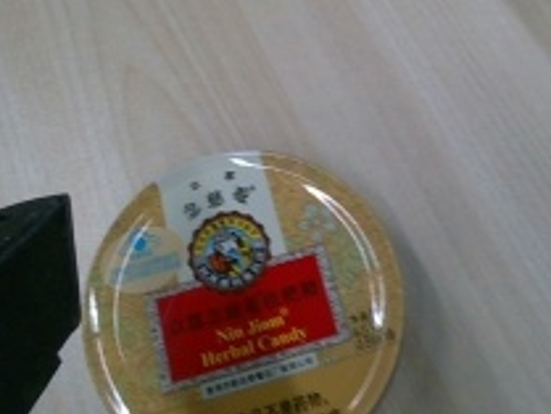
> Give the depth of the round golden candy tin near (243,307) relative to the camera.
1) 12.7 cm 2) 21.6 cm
1
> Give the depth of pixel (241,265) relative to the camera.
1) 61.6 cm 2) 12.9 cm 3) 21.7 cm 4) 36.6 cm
2
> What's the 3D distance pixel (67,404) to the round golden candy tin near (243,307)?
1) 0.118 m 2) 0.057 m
2
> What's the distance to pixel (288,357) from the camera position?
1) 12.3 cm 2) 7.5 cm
1
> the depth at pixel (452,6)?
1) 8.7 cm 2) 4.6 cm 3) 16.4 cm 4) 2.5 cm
3
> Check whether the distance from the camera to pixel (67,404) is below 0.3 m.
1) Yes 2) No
1
